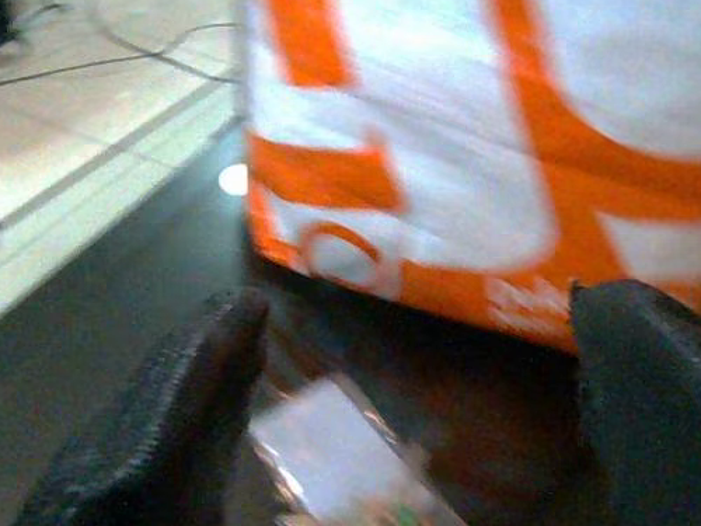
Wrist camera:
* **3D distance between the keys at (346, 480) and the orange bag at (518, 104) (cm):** 19.6
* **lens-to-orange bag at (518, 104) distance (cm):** 25.2
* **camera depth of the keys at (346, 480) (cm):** 28.0
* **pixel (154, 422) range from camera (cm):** 6.6
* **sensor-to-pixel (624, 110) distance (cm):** 23.3
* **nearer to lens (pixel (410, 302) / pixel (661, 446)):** pixel (661, 446)
